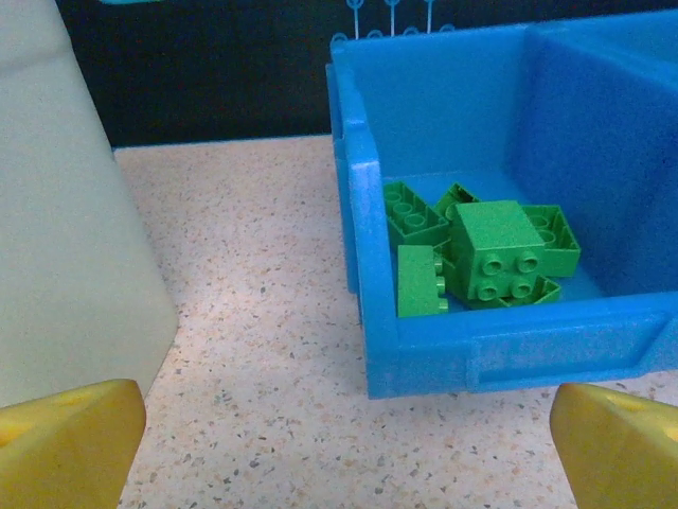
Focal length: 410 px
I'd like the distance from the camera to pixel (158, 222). approximately 33.9cm
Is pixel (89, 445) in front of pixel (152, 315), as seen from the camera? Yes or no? yes
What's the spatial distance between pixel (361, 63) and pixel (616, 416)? approximately 28.0cm
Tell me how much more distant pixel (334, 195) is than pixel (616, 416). approximately 27.7cm
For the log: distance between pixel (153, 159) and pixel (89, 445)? approximately 42.3cm
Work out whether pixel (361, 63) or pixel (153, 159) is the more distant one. pixel (153, 159)
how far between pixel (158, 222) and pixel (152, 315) approximately 15.0cm
